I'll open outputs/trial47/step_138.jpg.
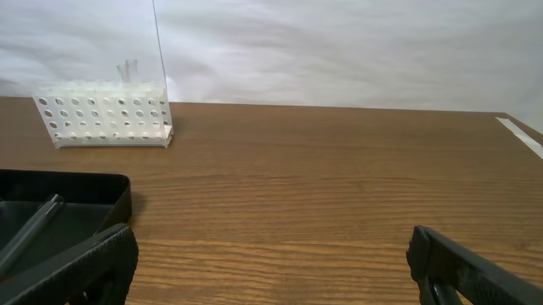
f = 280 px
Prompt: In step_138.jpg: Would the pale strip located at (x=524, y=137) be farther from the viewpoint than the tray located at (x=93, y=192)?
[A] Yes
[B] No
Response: A

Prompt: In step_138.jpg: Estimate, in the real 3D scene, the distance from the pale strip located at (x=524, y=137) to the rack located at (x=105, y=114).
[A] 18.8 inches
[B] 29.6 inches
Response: B

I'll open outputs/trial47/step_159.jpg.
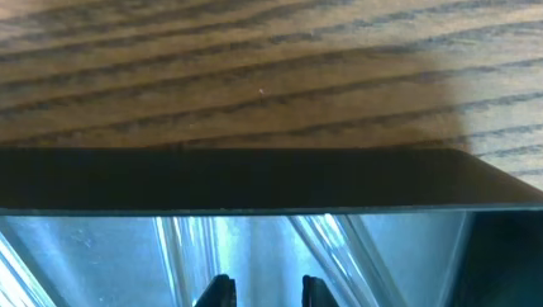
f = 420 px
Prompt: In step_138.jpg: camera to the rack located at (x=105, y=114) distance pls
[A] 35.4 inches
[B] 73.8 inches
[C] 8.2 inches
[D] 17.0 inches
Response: D

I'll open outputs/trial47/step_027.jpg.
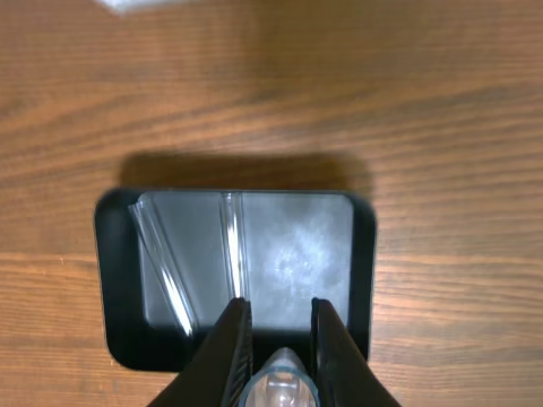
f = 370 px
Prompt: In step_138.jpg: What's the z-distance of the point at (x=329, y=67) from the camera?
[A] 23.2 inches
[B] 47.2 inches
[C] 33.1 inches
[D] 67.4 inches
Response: A

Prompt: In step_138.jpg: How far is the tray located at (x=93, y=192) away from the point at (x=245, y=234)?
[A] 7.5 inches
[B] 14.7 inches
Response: A

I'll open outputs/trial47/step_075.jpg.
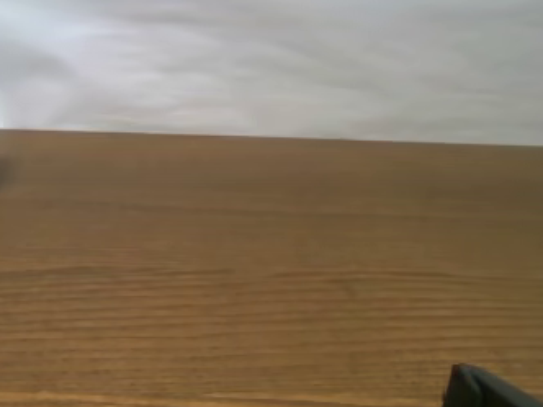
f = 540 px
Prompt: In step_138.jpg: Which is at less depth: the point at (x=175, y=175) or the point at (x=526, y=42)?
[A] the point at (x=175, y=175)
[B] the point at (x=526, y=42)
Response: A

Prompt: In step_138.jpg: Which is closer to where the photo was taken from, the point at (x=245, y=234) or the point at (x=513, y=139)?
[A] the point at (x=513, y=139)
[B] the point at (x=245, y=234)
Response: B

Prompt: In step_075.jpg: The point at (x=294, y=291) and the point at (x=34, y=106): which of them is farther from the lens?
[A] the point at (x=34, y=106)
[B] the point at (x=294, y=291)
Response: A

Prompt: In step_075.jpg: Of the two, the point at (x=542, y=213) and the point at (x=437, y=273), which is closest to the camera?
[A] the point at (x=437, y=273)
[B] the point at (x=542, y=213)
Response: A

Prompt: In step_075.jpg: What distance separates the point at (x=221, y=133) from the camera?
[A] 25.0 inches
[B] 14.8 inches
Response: A

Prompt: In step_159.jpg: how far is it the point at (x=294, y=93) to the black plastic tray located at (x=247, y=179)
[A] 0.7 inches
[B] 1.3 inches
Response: B

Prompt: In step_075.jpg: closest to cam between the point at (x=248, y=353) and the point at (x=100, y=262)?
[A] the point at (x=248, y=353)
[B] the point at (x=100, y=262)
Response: A

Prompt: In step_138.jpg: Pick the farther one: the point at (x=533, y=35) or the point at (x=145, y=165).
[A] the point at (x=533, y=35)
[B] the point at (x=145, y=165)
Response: A

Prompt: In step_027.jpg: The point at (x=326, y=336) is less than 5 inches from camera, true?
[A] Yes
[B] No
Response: A

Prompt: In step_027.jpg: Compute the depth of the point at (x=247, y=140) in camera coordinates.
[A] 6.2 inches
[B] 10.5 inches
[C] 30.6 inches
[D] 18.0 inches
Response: B

